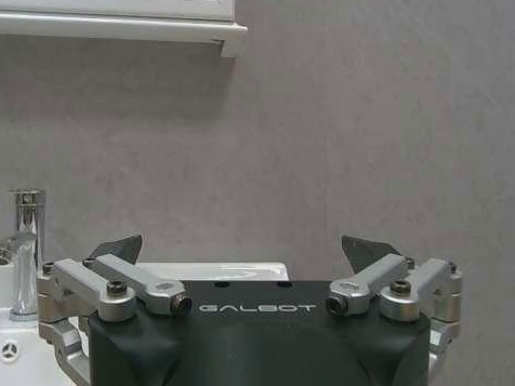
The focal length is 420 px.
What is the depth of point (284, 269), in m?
0.70
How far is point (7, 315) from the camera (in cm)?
62.1
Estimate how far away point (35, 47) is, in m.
0.72
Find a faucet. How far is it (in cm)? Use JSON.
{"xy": [22, 241], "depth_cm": 58.1}
